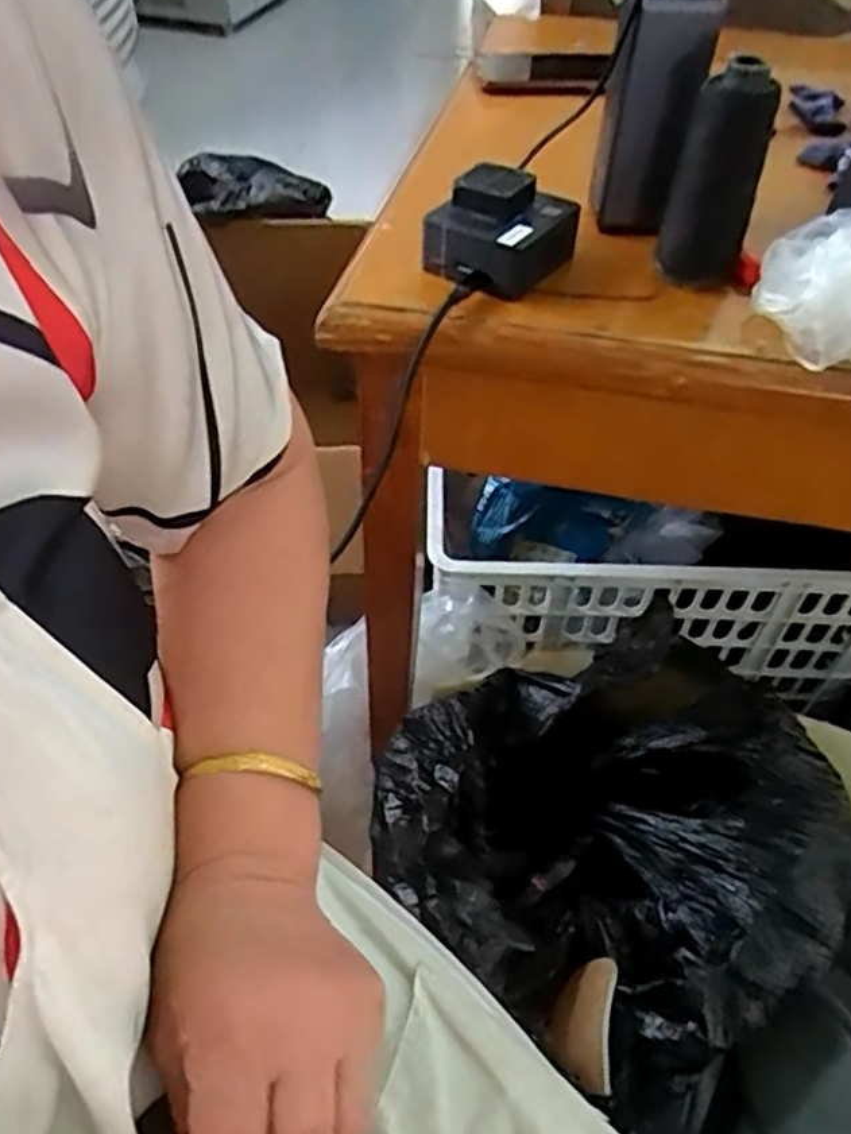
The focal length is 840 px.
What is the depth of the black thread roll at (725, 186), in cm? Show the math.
Opposite edges: (749, 56), (687, 288)
Real size ~ 13.7 cm
Apparent size = sqrt((749 - 687)**2 + (288 - 56)**2) = 240 px
Distance from the camera = focal length * real size / apparent size = 840 * 13.7 / 240 = 48.0 cm
